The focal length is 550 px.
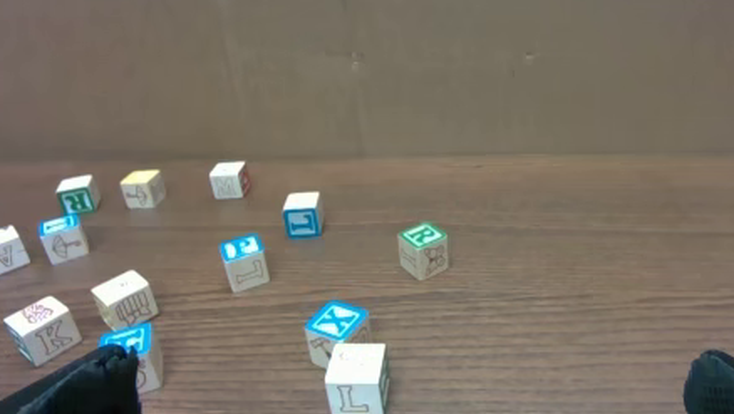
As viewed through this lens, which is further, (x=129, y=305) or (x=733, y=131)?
(x=733, y=131)

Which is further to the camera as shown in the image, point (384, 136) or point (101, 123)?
point (101, 123)

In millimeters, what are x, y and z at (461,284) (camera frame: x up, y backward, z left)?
(-58, -412, -73)

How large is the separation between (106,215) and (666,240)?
1.782ft

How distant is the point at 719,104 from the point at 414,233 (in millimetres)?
375

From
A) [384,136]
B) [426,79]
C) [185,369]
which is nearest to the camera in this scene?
[185,369]

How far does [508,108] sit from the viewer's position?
0.587m

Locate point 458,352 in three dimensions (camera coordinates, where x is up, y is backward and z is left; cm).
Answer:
(-9.4, -35.2, -6.0)

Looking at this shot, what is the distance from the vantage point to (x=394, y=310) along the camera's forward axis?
39.8cm

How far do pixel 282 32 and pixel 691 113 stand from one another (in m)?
0.455

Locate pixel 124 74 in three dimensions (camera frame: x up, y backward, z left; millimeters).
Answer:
(162, -686, 291)

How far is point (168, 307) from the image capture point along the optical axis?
43.8 cm

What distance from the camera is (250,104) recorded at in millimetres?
661

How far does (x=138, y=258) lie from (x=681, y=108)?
0.559 m

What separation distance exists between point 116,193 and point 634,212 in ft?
1.801

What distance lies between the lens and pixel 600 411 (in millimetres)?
295

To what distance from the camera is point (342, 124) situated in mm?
644

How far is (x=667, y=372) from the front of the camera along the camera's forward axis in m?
0.311

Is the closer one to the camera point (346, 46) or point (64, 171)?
point (346, 46)

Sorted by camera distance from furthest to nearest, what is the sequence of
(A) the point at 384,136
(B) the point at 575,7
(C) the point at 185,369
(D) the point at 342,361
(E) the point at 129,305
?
(A) the point at 384,136, (B) the point at 575,7, (E) the point at 129,305, (C) the point at 185,369, (D) the point at 342,361

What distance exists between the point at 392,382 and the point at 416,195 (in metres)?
0.247

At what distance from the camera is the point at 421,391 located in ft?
1.078

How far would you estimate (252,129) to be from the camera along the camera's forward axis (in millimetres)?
677
